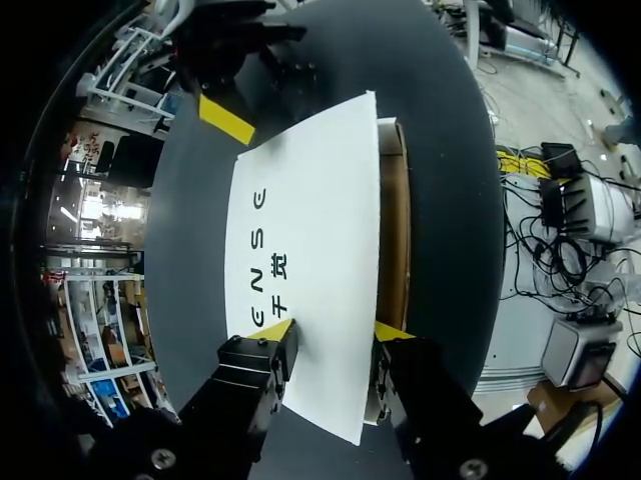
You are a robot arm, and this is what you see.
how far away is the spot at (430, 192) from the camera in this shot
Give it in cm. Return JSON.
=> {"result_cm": 13.9}
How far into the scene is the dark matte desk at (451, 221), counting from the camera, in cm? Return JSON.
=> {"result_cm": 13.1}
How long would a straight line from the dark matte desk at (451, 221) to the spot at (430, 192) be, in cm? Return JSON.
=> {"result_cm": 2.6}
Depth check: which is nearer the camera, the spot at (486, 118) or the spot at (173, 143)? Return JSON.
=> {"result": "spot at (486, 118)"}
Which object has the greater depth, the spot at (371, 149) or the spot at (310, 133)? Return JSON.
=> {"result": "spot at (310, 133)"}
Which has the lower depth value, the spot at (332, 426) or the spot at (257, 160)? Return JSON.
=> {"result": "spot at (332, 426)"}
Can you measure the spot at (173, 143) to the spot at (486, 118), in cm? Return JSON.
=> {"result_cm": 60.9}
